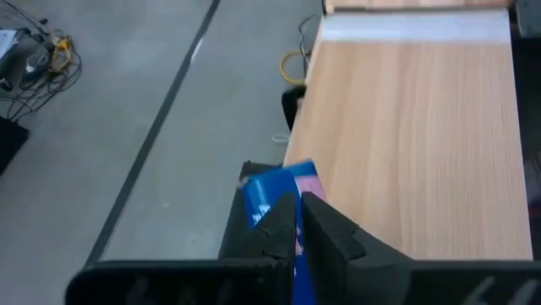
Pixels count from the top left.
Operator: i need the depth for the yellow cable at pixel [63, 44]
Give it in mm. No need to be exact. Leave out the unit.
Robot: 2145
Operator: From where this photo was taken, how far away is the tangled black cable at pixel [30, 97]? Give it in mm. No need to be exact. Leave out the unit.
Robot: 2004
